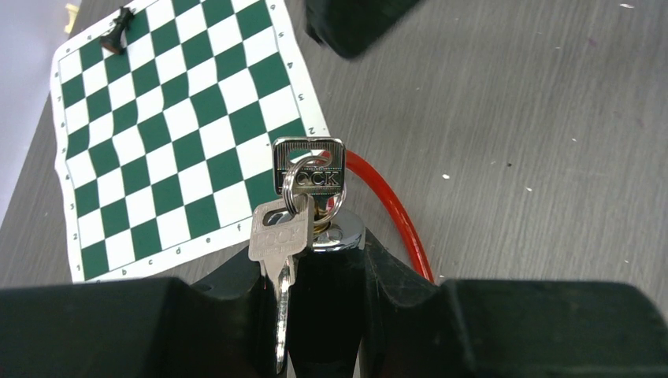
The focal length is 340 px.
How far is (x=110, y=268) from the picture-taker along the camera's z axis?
0.370 metres

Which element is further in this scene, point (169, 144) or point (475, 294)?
point (169, 144)

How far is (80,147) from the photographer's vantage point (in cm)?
40.9

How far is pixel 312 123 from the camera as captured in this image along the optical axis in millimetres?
323

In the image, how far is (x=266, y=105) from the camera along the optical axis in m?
0.341

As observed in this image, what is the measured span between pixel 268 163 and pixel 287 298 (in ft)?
0.838

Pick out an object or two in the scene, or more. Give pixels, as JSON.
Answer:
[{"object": "key", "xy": [311, 168]}, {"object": "cable lock", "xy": [340, 236]}]

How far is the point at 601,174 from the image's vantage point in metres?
0.249

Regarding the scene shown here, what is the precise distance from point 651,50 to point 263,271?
32.5 cm

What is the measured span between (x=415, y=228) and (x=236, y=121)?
0.680 feet

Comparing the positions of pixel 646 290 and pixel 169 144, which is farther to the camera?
pixel 169 144

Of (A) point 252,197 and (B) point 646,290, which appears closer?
(B) point 646,290

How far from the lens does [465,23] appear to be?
295mm

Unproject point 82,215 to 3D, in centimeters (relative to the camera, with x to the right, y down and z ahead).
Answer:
(-29.5, 3.0, 39.5)

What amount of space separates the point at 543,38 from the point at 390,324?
0.298 m

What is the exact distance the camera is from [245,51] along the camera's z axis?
0.359 meters

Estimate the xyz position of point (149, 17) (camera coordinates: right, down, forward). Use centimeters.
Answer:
(-22.4, -20.9, 40.9)

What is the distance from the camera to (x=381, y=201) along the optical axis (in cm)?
29.4
